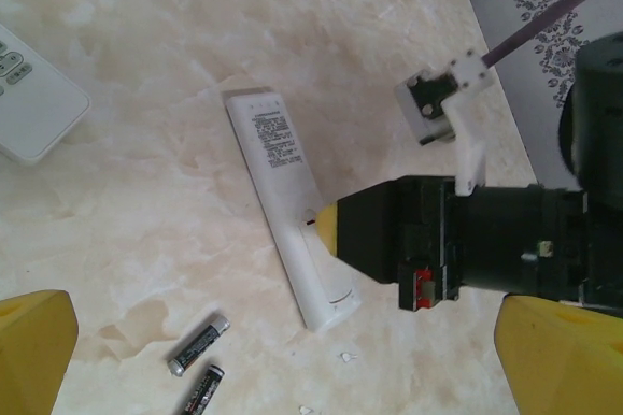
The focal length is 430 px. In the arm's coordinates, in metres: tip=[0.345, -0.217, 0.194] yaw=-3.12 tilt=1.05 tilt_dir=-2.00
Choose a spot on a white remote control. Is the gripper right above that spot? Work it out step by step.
White remote control: pixel (284, 195)
Where the gripper would land: (84, 339)
Error right in the image: about 0.119 m
Error up in the image: about 0.104 m
Image right, in the arm's axes = (cos(yaw), sin(yaw)) = (cos(-3.12), sin(-3.12)) = (-1.000, -0.022)
Image up, in the arm's axes = (-sin(yaw), cos(yaw)) = (0.022, -1.000)
Move = error right * image right + error up * image up = 0.119 * (-1.000, -0.022) + 0.104 * (0.022, -1.000) = (-0.117, -0.107) m
New position = tip + move = (0.345, -0.217) + (-0.117, -0.107) = (0.228, -0.324) m
Length of the move = sqrt((-0.117)^2 + (-0.107)^2) = 0.159 m
Lined up (within 0.02 m)? 0.159 >= 0.02, so no
